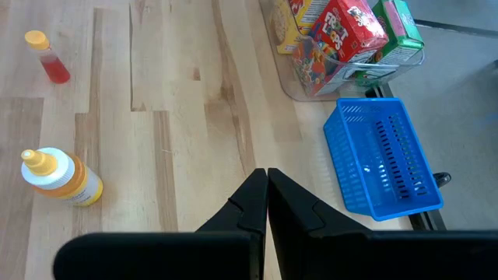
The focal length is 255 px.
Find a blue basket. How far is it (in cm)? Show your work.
Pixel: (385, 155)
Edge pixels: (334, 169), (420, 145)
Apparent size = √((420 - 334)² + (169 - 145)²) = 89 px
Physical size ≈ 11.8 cm
Depth = focal length · physical size / apparent size = 255 · 11.8 / 89 = 33.8 cm
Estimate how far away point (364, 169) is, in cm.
36.7
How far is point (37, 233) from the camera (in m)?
0.234
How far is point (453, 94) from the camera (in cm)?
194.0
